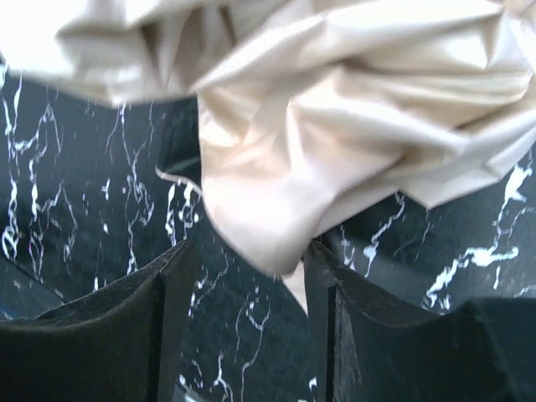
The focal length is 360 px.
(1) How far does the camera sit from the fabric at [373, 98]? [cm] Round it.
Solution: ~11 cm.
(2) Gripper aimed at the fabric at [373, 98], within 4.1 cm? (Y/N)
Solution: N.
